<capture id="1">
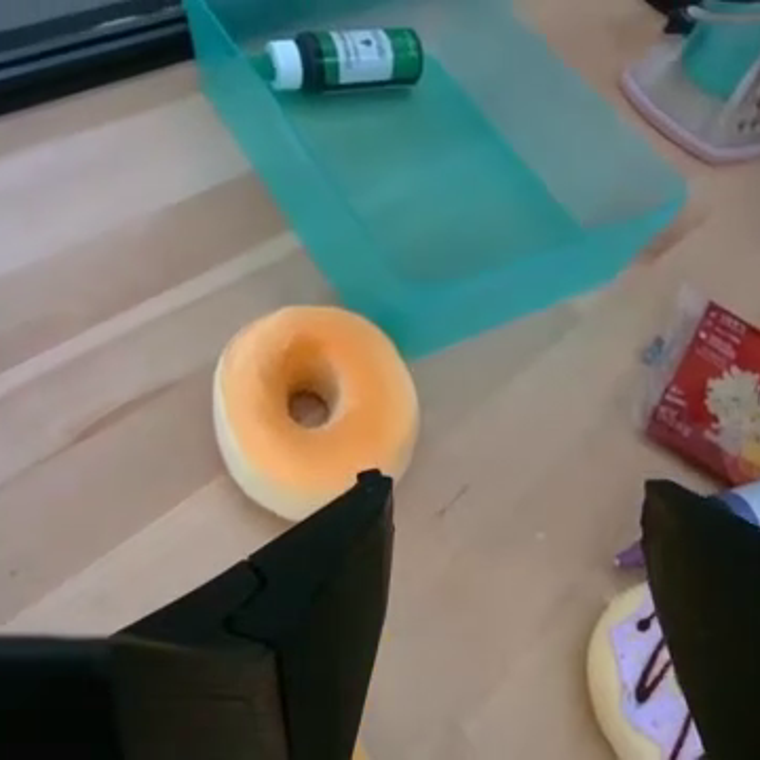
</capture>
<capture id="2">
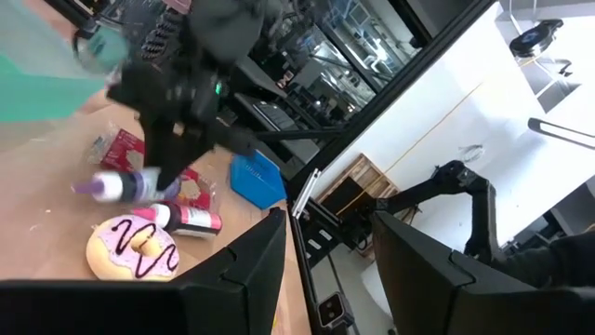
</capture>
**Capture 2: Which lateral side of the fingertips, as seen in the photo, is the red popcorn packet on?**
left

